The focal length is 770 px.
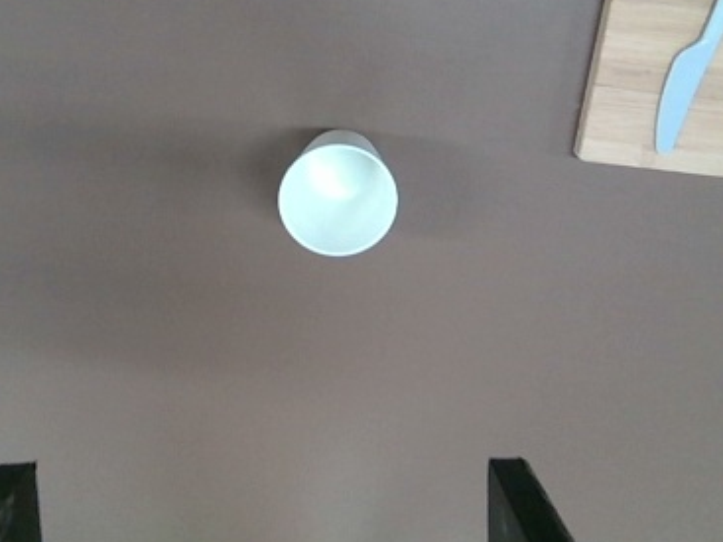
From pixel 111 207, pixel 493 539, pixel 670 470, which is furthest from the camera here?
pixel 670 470

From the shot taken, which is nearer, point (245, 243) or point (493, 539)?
point (493, 539)

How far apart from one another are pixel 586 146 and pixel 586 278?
11.0cm

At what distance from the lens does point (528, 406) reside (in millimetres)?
659

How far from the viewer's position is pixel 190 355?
0.64 meters

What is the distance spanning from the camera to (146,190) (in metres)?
0.58

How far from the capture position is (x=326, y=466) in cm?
68.7

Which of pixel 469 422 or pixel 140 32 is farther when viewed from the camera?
pixel 469 422

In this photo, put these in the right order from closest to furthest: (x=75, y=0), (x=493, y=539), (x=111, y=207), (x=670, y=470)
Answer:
(x=493, y=539) → (x=75, y=0) → (x=111, y=207) → (x=670, y=470)

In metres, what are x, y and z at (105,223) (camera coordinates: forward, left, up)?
(0.592, 0.203, 0.037)

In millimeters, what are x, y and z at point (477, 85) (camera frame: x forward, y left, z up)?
(545, -83, 134)

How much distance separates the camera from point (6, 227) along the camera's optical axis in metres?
0.59

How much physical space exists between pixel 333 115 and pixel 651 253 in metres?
0.27

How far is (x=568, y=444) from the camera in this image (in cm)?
67.4

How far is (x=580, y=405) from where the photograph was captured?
658mm

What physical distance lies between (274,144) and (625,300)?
300mm

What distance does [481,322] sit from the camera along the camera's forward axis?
62.6 centimetres

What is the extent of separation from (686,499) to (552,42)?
0.42m

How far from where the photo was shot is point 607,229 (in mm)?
592

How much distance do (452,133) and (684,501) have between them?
15.45 inches

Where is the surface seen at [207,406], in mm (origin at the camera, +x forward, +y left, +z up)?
(663, 133, -116)

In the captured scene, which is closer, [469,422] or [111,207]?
[111,207]

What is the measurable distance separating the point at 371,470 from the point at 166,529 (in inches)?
7.98
